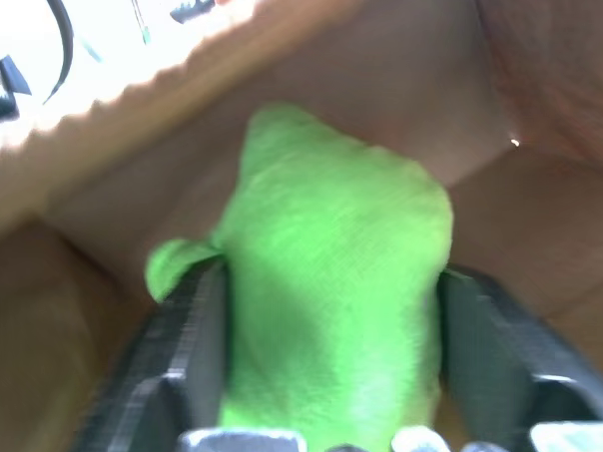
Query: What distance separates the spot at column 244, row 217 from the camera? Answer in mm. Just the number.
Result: 96
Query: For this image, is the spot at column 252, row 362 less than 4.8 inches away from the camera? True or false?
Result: True.
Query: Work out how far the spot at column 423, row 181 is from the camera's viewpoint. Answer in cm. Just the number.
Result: 9.4
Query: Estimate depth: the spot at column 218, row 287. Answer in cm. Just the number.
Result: 8.6
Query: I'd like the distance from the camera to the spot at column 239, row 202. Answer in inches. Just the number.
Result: 3.9
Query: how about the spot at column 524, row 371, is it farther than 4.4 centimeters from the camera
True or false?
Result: True.
